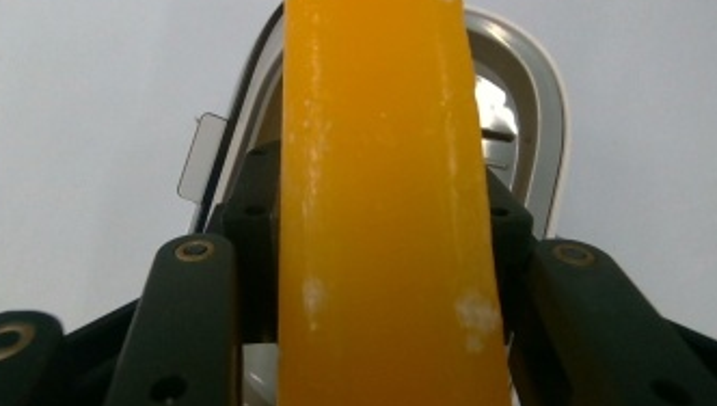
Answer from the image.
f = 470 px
**Identify the one closer to the camera: point (340,221) or point (690,143). Answer in a sentence.**
That would be point (340,221).

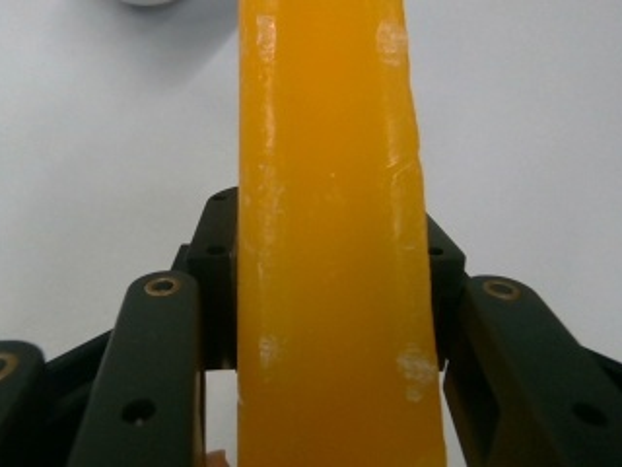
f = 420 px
**Identify the one closer to the camera: the orange slab at (331,242) or point (422,154). Answer in a sentence.**
That would be the orange slab at (331,242).

